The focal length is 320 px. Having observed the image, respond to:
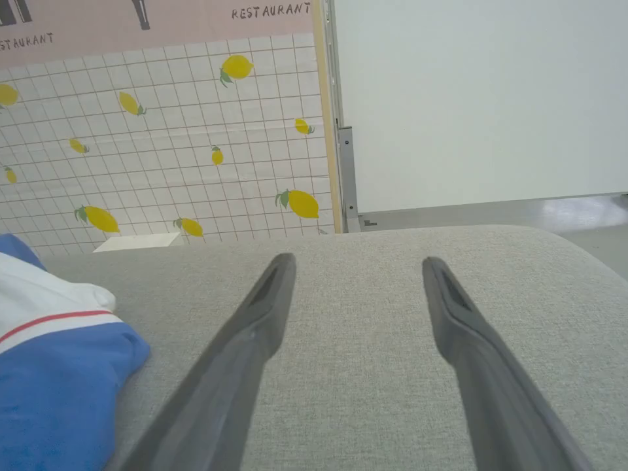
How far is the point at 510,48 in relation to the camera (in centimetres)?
83.0

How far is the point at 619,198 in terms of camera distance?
1.13 m

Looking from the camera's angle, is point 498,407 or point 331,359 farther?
point 331,359

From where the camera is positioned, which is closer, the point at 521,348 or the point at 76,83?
the point at 521,348

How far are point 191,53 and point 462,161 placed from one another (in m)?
0.81

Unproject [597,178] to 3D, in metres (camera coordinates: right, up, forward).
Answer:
(0.959, 0.192, 0.985)

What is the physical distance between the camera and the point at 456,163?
100.0 cm

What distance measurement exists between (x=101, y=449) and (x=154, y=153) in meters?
0.83

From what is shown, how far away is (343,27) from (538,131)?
0.67m

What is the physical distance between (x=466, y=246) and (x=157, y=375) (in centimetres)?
31.3

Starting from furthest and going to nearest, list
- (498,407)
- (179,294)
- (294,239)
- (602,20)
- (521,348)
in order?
1. (602,20)
2. (294,239)
3. (179,294)
4. (521,348)
5. (498,407)

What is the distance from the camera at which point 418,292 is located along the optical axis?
28.6cm

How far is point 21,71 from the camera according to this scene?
807 millimetres

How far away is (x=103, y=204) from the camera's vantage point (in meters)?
0.97

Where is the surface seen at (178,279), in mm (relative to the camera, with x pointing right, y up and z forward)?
(-143, -47, 362)

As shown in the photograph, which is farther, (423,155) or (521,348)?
(423,155)

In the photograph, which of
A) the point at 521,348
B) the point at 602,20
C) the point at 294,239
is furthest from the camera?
the point at 602,20

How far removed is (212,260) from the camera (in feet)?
1.28

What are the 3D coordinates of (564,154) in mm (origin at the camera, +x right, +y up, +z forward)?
(809, 264, 956)

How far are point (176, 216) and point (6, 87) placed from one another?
497 mm

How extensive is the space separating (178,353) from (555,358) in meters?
0.27

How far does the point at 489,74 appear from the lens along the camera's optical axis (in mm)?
867

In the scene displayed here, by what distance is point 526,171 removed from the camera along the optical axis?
3.263 ft
